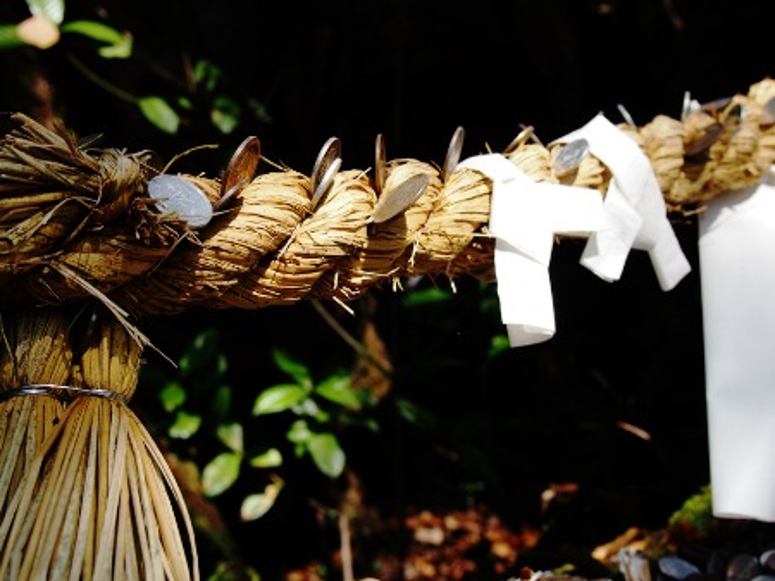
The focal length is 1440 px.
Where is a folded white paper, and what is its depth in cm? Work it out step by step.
Location: (531, 240)
Endpoints: (529, 178), (529, 343)
Size in pixels = 343 - 178 = 165 px
True size ~ 7.1 cm
Depth = focal length * true size / size in pixels = 1440 * 7.1 / 165 = 62.0 cm
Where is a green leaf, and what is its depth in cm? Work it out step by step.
Location: (104, 37)
Endpoints: (66, 23), (131, 50)
Size in pixels = sqrt((131 - 66)**2 + (50 - 23)**2) = 70 px
True size ~ 4.0 cm
Depth = focal length * true size / size in pixels = 1440 * 4.0 / 70 = 82.3 cm
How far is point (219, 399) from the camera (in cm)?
83.1
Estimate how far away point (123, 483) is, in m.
0.549
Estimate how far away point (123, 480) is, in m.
0.549
